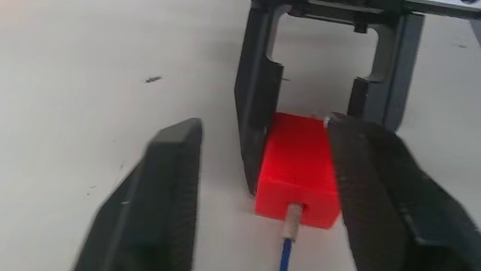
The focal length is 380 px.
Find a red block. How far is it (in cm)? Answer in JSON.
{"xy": [299, 167], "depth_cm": 12.4}
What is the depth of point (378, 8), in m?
0.115
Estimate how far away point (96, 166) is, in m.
0.154
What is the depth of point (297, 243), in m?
0.135
